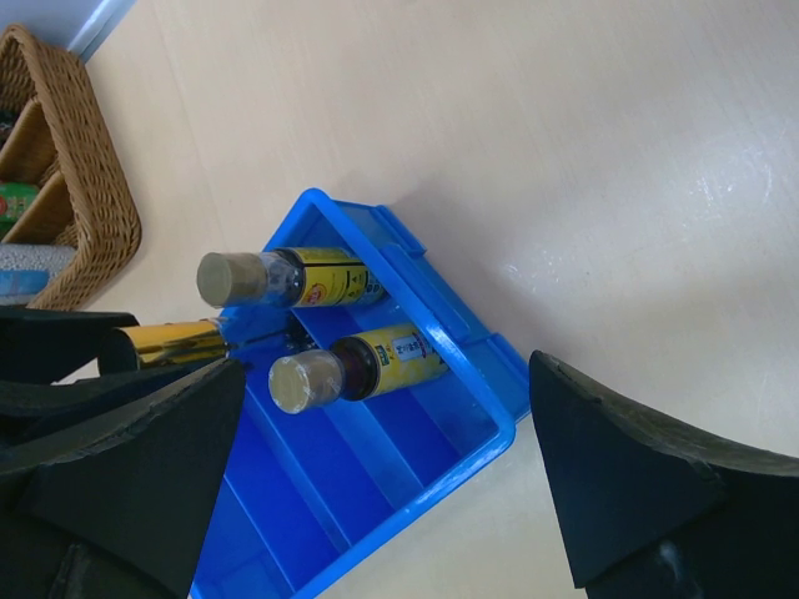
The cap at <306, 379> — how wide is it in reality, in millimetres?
The cap at <306, 379>: about 25 millimetres.
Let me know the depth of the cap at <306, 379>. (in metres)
Depth: 0.230 metres.
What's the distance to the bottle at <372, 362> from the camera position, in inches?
10.7 inches, roughly.
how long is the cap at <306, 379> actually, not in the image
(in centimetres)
I'd guess 3.7 centimetres.
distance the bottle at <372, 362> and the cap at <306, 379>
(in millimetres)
Somewhere around 51 millimetres.
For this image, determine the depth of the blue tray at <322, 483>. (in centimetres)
It's 37.3 centimetres away.
